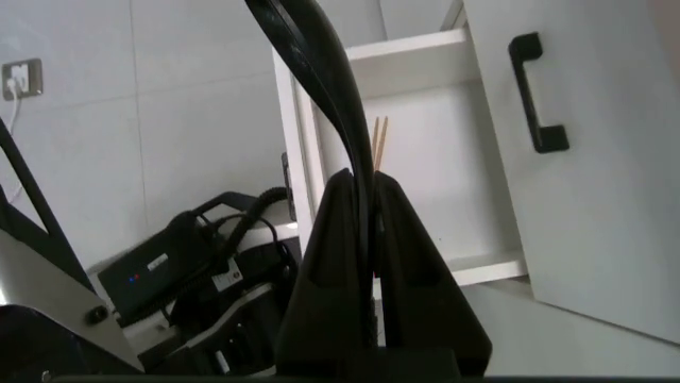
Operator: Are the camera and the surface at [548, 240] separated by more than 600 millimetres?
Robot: no
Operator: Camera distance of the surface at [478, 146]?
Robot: 54.2 centimetres
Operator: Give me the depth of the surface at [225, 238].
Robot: 66.9 centimetres
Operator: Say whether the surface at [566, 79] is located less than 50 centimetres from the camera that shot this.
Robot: yes
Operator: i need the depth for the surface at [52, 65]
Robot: 100.4 centimetres
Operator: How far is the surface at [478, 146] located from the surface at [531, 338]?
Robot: 28.9 centimetres
